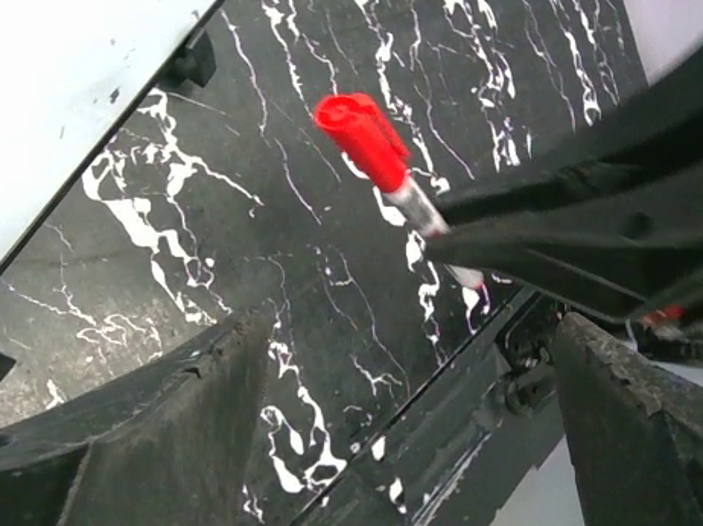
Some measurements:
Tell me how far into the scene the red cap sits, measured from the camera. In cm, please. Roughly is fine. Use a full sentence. The red cap has a depth from the camera of 17 centimetres.
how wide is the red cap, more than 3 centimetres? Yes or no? No
